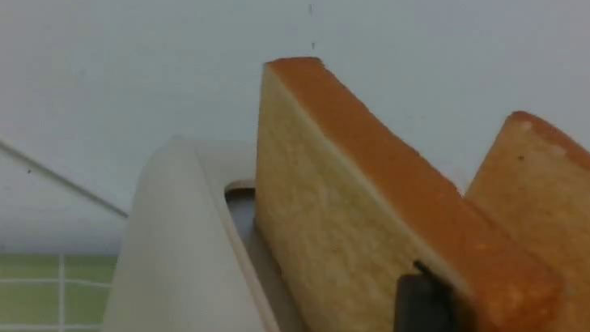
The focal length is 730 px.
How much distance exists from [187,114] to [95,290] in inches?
4.50

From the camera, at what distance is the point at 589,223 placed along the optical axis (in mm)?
143

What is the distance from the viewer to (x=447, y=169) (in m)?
0.50

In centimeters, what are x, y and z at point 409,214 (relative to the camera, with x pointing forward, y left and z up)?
(12.3, -1.9, -0.8)

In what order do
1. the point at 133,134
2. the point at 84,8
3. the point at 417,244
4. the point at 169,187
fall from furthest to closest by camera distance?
the point at 133,134, the point at 84,8, the point at 169,187, the point at 417,244

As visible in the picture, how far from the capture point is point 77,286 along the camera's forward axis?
16.67 inches

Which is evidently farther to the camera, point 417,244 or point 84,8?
point 84,8

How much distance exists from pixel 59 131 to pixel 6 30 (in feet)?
0.21

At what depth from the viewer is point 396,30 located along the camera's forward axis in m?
0.45

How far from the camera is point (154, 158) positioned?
0.837ft

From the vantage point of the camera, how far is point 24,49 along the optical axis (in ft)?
1.28

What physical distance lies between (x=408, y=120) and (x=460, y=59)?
5.1 cm

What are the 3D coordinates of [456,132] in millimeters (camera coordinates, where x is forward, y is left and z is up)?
(496, -110, 23)

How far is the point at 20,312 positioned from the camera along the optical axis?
0.39 meters

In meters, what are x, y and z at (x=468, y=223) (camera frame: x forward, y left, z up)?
(0.120, -0.028, -0.009)

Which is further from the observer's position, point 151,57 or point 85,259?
point 85,259

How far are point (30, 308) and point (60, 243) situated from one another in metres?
0.06

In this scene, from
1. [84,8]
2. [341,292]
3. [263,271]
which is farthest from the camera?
[84,8]

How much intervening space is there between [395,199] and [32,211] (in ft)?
1.16

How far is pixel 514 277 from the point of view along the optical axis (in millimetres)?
108

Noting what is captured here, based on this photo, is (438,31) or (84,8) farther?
(438,31)

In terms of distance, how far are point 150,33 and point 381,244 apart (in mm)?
302

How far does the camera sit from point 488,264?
111 mm
